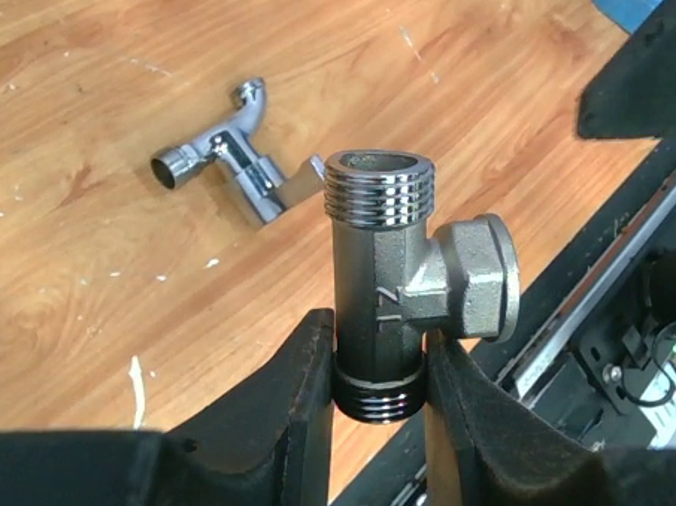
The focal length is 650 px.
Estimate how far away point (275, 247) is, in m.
0.342
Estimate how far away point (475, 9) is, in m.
0.439
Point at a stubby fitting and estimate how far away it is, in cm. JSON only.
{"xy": [420, 284], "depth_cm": 11.7}
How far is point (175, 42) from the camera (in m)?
0.329
